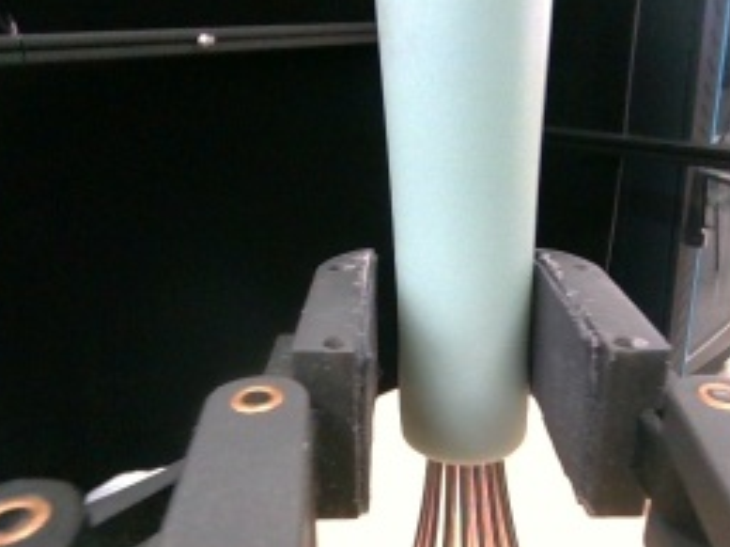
distance camera to the handle located at [463, 159] (centimetres) = 8.4
the surface at [209, 4] vs the surface at [469, 170] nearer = surface at [469, 170]
dist the surface at [469, 170] to the handle located at [463, 159] (centimetres) = 0.2
est. distance the surface at [252, 49] to the surface at [511, 142] (centimetres) = 108.4
